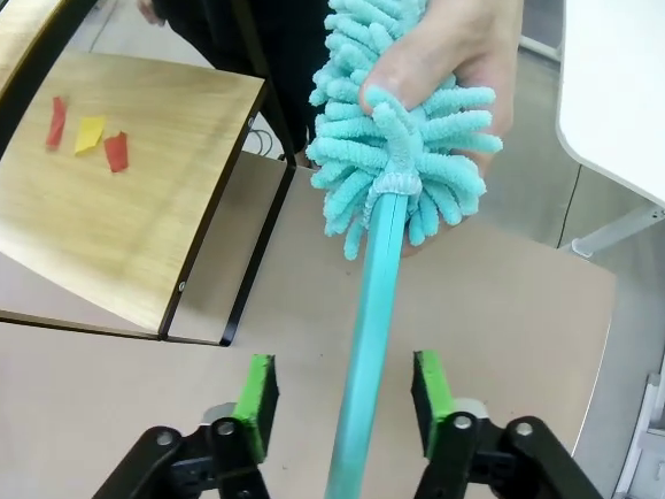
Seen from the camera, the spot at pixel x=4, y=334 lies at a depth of 415 mm.
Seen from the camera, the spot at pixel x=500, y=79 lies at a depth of 167 mm.
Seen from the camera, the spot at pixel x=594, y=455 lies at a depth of 1127 mm.
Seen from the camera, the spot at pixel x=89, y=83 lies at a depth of 302 mm.
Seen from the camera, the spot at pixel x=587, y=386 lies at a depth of 380 mm.
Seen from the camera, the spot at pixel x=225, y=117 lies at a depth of 284 mm.
